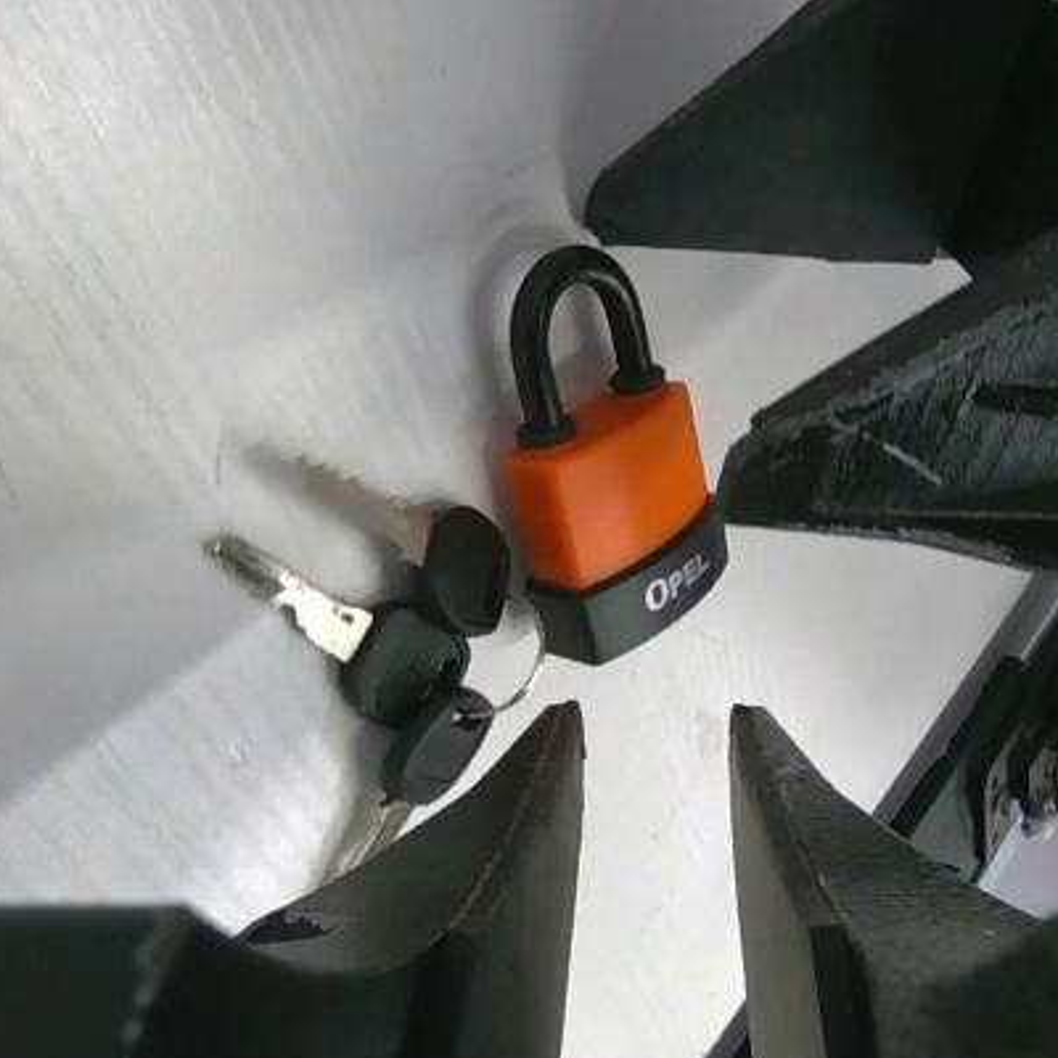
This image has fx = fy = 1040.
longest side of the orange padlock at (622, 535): 7.1 centimeters.
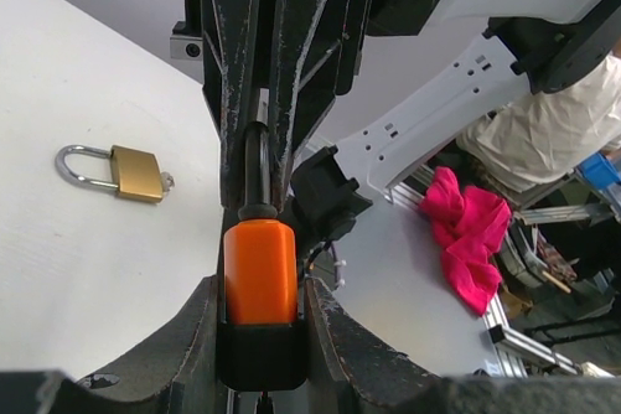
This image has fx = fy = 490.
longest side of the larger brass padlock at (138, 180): 13.1 centimeters.
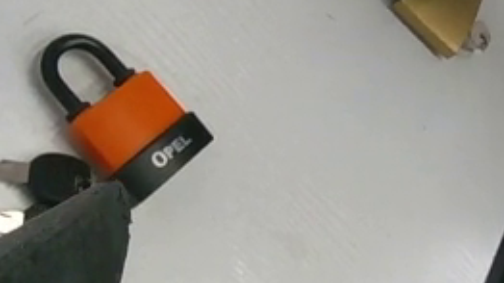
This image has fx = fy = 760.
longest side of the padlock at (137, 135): 7.2 centimeters.
